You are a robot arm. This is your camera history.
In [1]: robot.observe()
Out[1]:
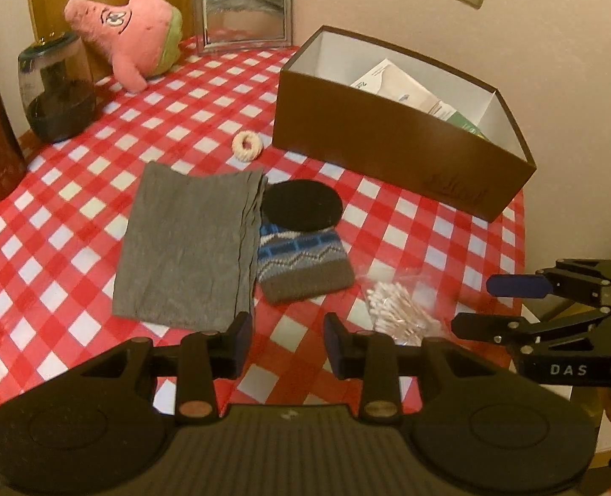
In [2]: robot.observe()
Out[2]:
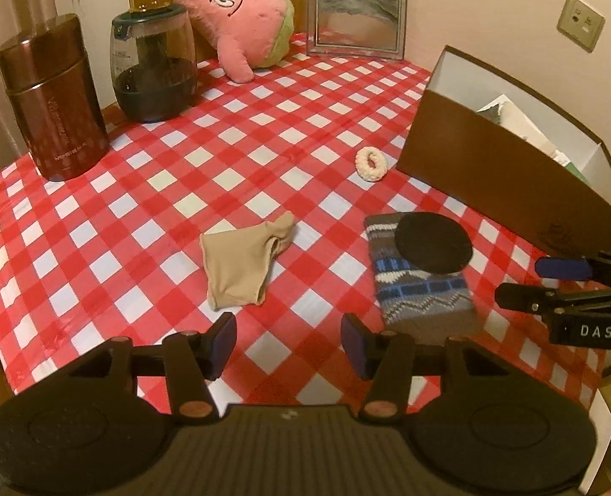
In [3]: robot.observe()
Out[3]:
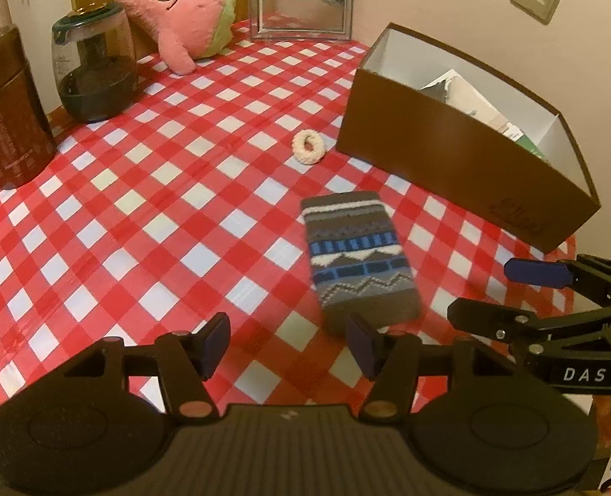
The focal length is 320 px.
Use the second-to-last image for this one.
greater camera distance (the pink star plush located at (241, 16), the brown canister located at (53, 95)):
the pink star plush
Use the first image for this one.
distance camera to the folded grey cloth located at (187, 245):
287 millimeters
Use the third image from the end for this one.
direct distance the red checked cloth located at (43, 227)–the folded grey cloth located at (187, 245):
201 millimeters
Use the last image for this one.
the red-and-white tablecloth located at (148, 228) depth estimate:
283 millimeters
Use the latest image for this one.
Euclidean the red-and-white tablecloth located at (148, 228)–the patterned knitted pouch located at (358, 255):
204 millimeters
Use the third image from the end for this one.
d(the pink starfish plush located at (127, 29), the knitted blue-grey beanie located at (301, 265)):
481 millimeters
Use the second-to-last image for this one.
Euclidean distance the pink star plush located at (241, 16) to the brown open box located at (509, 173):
431 millimeters
